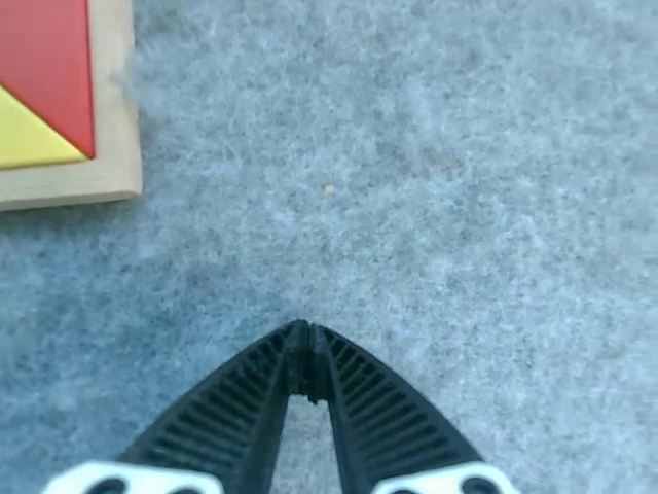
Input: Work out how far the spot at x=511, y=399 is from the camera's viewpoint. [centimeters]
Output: Approximately 13.5 cm.
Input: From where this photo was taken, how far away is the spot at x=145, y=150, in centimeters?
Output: I'd say 13.7 cm.
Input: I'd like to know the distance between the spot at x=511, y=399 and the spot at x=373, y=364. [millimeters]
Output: 54 mm
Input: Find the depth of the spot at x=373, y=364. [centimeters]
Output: Somewhere near 10.6 cm.
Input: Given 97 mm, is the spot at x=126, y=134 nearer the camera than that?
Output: no
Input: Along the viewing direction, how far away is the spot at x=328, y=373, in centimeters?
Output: It's about 10.6 cm away.
